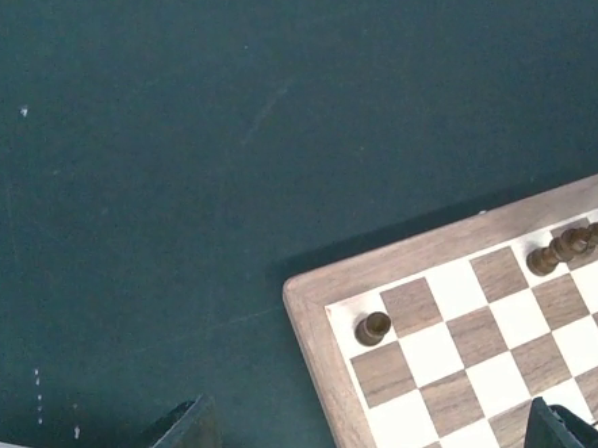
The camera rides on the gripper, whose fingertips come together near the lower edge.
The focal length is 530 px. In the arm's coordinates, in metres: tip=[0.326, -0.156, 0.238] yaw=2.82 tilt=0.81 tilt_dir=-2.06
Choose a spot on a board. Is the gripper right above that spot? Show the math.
Board: at (425, 406)
Going straight down, the gripper lands at: (306, 439)
Gap right in the image ≈ 0.065 m
Gap up in the image ≈ 0.018 m
Image right, in the arm's axes = (cos(yaw), sin(yaw)) = (cos(2.82), sin(2.82)) = (-0.949, 0.316)
Image up, in the arm's axes = (-sin(yaw), cos(yaw)) = (-0.316, -0.949)
Move = gap right * image right + gap up * image up = 0.065 * (-0.949, 0.316) + 0.018 * (-0.316, -0.949) = (-0.067, 0.003) m
Goal = tip + move = (0.326, -0.156) + (-0.067, 0.003) = (0.259, -0.153) m
Length of the move = sqrt((-0.067)^2 + 0.003^2) = 0.067 m
Lined up (within 0.02 m)? 0.067 >= 0.02, so no
